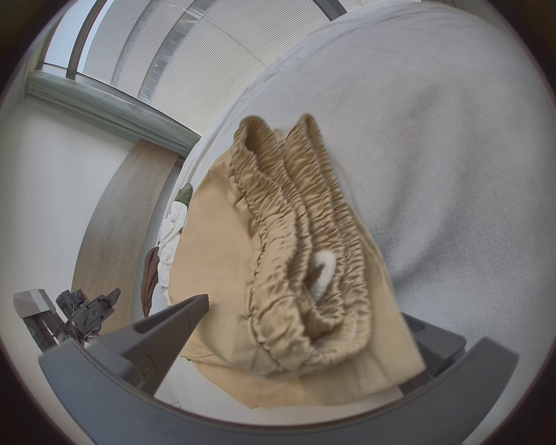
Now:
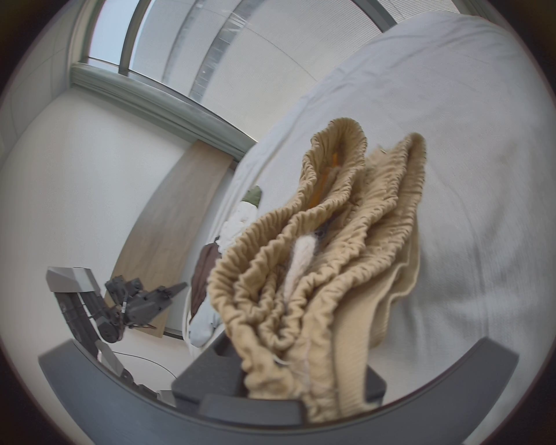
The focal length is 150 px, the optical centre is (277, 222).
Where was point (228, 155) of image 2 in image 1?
[173, 152]
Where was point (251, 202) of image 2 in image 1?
[182, 201]
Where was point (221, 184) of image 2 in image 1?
[167, 184]
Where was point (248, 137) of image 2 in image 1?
[193, 132]
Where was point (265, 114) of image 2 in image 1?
[209, 107]
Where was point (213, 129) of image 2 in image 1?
[156, 127]
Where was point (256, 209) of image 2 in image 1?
[186, 208]
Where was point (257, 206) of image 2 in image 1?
[187, 205]
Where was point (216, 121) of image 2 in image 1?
[159, 118]
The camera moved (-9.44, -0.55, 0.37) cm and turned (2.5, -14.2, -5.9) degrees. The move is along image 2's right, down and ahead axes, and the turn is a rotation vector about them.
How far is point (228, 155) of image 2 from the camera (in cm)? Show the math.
In image 1: (173, 152)
Lens distortion: too large to triangulate
Depth ~ 131.4 cm
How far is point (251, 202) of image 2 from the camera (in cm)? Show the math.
In image 1: (182, 201)
Lens distortion: too large to triangulate
Depth ~ 46.9 cm
